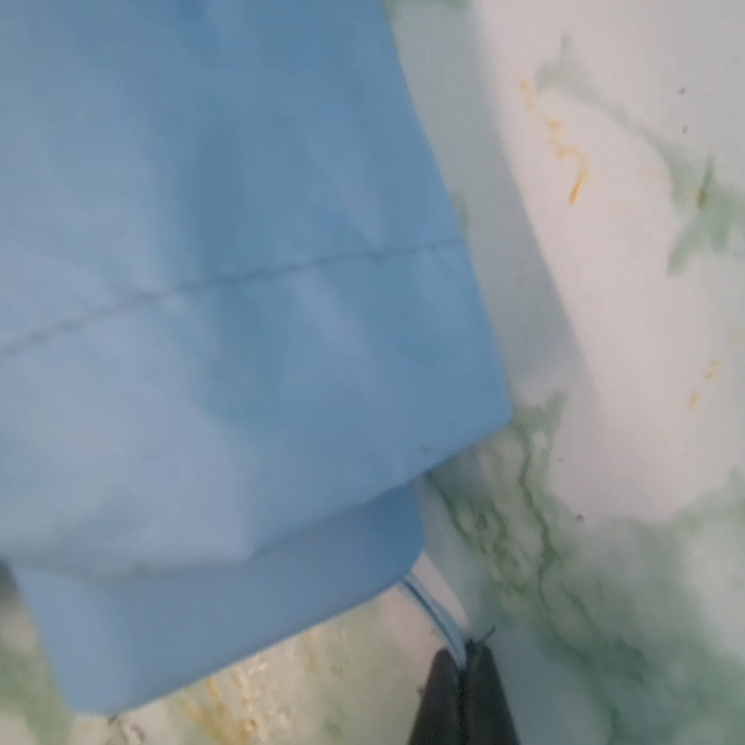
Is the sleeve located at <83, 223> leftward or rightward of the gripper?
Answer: Left
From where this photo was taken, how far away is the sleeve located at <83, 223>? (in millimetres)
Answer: 52 millimetres
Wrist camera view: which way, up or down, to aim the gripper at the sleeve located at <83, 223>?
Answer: Up
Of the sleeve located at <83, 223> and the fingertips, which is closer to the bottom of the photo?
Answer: The fingertips
